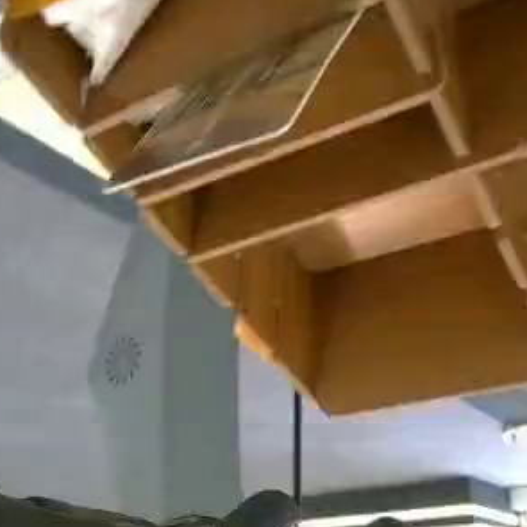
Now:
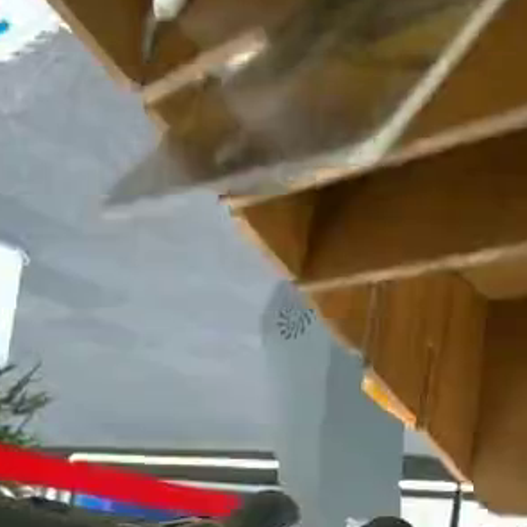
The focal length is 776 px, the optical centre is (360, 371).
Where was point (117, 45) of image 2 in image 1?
[66, 97]
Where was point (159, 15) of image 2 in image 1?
[93, 82]
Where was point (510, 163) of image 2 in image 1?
[320, 166]
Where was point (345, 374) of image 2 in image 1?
[180, 411]
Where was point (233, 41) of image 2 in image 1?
[153, 97]
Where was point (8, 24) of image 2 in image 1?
out of view
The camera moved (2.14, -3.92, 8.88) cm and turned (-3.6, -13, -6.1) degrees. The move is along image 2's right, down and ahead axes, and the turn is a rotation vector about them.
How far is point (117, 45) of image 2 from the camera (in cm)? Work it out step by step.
Same point in image 1: (66, 97)
Lens distortion: small
Corrected for the turn = (66, 97) rotated by (3.6, 13, 6.1) degrees = (281, 37)
Shift in x = 281 − 117 = 164 px
Pixels from centre = 281 − 360 = -79 px
Depth = (focal length × move right − pixels from centre × move ahead) ÷ shift = (776 × 2.14 − (-79) × 8.88) ÷ 164 = (1660.64 − (-701.52)) ÷ 164 = 2362.16 ÷ 164 = 14.4 cm
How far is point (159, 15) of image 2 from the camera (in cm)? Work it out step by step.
Same point in image 1: (93, 82)
Lens distortion: small
Corrected for the turn = (93, 82) rotated by (3.6, 13, 6.1) degrees = (308, 23)
Shift in x = 308 − 159 = 149 px
Pixels from centre = 308 − 360 = -52 px
Depth = (focal length × move right − pixels from centre × move ahead) ÷ shift = (776 × 2.14 − (-52) × 8.88) ÷ 149 = (1660.64 − (-461.76)) ÷ 149 = 2122.4 ÷ 149 = 14.2 cm
